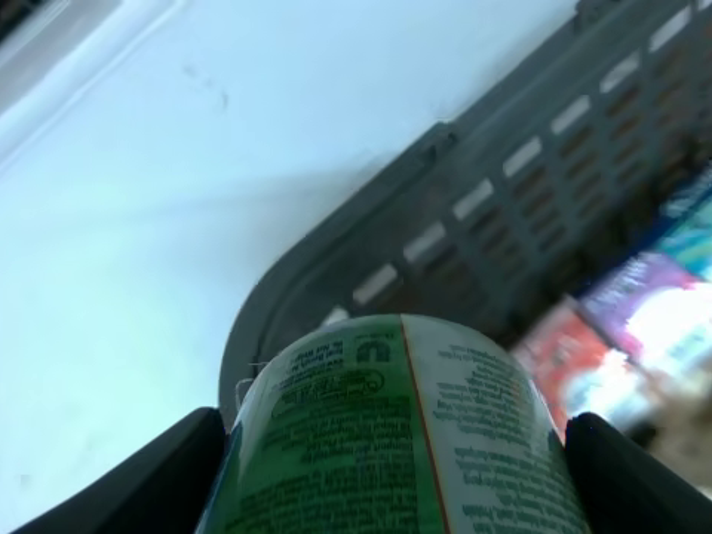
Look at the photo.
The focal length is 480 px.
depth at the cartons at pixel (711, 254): 23.4 centimetres
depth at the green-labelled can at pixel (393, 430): 6.8 centimetres
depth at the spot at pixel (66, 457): 41.1 centimetres
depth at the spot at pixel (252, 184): 32.7 centimetres
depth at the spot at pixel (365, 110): 31.6 centimetres
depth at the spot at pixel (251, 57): 29.6 centimetres
